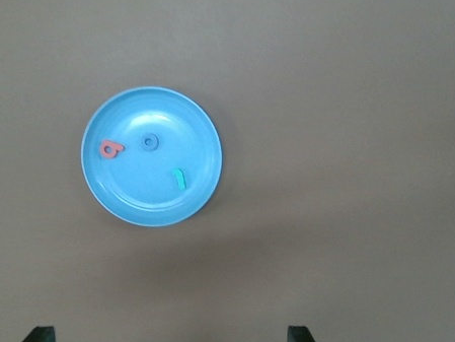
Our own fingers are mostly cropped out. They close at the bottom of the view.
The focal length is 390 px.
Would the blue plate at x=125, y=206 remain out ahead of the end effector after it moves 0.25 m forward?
yes
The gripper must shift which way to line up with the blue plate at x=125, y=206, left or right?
left
